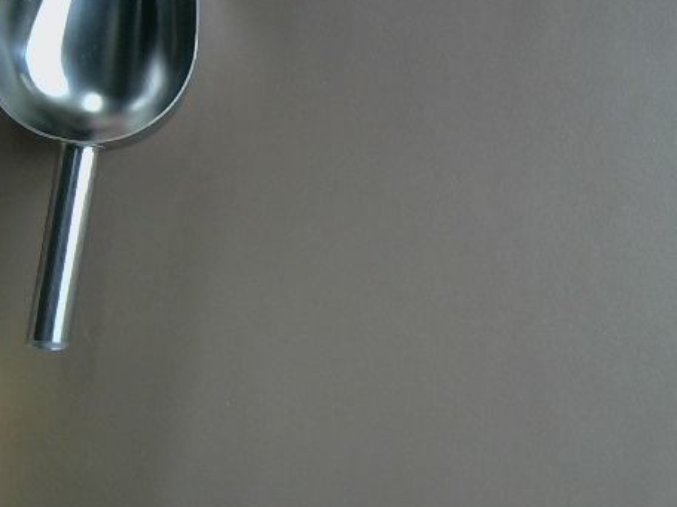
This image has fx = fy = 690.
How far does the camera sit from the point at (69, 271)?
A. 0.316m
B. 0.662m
A
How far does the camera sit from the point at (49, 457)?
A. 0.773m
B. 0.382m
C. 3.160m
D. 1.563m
B
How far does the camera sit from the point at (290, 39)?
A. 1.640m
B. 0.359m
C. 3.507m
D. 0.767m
B
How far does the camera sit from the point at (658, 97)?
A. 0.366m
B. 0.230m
A
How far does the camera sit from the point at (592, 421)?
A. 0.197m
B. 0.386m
B
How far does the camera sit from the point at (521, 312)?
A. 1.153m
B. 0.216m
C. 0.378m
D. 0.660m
C
